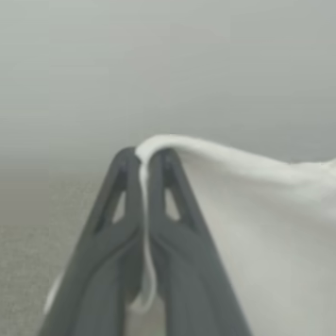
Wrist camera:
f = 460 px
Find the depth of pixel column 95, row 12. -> about 49.1 cm
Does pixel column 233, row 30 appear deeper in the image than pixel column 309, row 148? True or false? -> false
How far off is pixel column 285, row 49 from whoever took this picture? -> about 53.4 cm
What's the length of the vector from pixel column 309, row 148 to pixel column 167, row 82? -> about 21.7 cm
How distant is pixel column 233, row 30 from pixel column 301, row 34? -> about 8.0 cm
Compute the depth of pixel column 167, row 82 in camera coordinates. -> about 54.7 cm
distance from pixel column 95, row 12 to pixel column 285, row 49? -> about 22.2 cm
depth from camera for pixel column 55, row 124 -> about 56.9 cm
